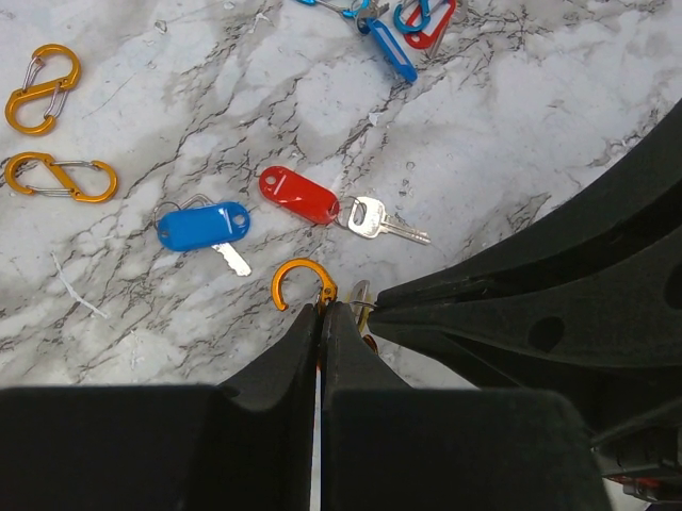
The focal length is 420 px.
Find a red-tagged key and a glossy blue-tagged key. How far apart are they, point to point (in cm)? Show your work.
Red-tagged key: at (285, 186), depth ~ 23.8 cm
Glossy blue-tagged key: at (207, 226), depth ~ 22.4 cm
Difference in the image plane ~ 4.6 cm
Depth difference = 23.8 - 22.4 = 1.4 cm
Total distance = sqrt(difference in the image plane**2 + depth difference**2) = sqrt(4.6**2 + 1.4**2) = 4.8 cm
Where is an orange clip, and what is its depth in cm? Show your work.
Position in the image: (69, 191)
Edges: (58, 196), (63, 160)
Size in pixels = sqrt((63 - 58)**2 + (196 - 160)**2) = 36 px
True size ~ 1.9 cm
Distance from the camera = focal length * true size / size in pixels = 420 * 1.9 / 36 = 22.2 cm
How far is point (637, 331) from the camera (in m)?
0.07
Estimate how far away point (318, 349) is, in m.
0.10
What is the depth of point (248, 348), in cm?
22.8
